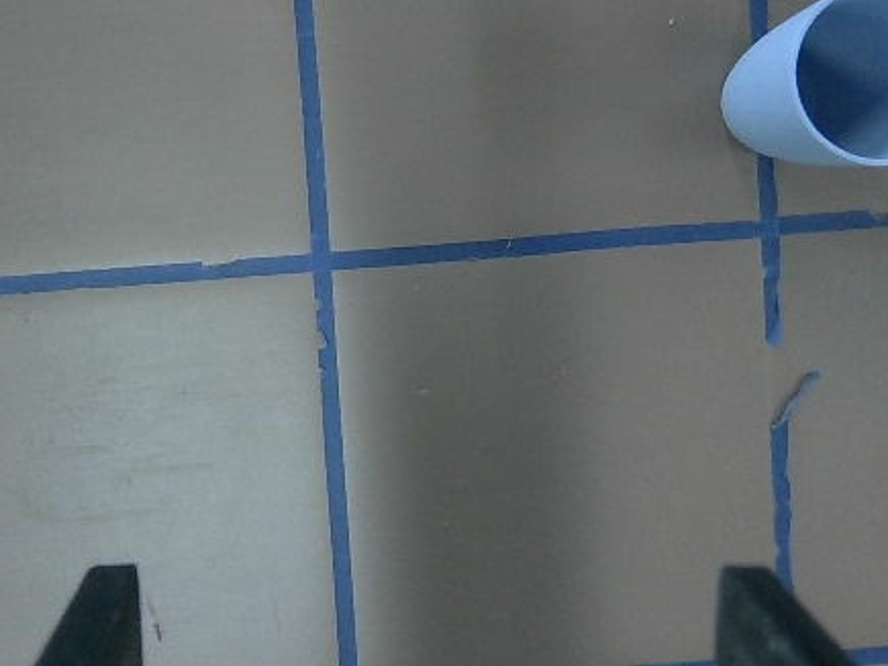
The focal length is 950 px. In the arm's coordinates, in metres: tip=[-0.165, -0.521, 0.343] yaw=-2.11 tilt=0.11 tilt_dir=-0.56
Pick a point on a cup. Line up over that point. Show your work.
Cup: pixel (862, 80)
Spot straight below the gripper: (377, 356)
Gap right in the picture ≈ 0.243 m
Gap up in the picture ≈ 0.135 m
Picture right, in the arm's axes = (cos(yaw), sin(yaw)) = (cos(-2.11), sin(-2.11)) = (-0.513, -0.858)
Picture up, in the arm's axes = (-sin(yaw), cos(yaw)) = (0.858, -0.513)
Move = gap right · picture right + gap up · picture up = 0.243 · (-0.513, -0.858) + 0.135 · (0.858, -0.513) = (-0.009, -0.278) m
Goal = tip + move = (-0.165, -0.521) + (-0.009, -0.278) = (-0.174, -0.799) m
Distance to move = √((-0.009)² + (-0.278)²) = 0.278 m
Lined up before moving (within 0.02 m)? 0.278 ≥ 0.02, so no
